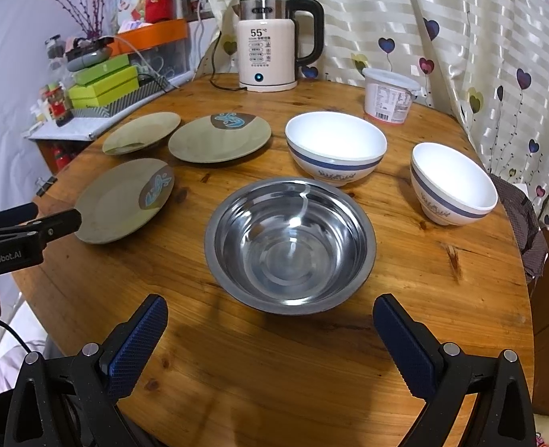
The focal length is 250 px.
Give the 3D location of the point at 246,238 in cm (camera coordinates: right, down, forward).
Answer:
(-2.4, 1.2, 20.8)

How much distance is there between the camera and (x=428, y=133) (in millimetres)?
397

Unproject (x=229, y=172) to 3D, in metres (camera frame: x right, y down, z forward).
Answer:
(-0.056, -0.063, 0.298)

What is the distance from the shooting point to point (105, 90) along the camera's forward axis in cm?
47.0

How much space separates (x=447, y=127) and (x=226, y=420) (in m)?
0.64

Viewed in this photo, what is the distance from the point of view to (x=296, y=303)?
0.589 feet

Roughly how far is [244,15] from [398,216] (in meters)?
0.51

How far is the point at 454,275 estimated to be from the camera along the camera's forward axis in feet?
0.63

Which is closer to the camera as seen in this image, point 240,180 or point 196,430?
point 196,430

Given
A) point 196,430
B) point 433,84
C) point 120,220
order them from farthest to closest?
point 433,84, point 120,220, point 196,430

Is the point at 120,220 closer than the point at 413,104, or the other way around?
the point at 120,220

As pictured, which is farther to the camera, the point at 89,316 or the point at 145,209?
the point at 145,209

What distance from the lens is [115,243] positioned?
0.23m

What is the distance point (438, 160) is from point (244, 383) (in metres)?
0.30

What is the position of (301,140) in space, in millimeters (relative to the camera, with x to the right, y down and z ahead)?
(30, -92, 262)

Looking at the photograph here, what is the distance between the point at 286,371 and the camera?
0.489 ft

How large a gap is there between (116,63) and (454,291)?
0.85 metres

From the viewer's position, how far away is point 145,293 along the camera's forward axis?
0.620 ft

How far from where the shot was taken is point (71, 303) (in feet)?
0.57

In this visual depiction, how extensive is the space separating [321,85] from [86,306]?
2.154 feet

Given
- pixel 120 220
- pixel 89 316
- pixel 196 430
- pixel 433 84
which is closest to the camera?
pixel 196 430

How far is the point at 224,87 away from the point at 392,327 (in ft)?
2.10

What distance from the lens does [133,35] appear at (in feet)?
1.60
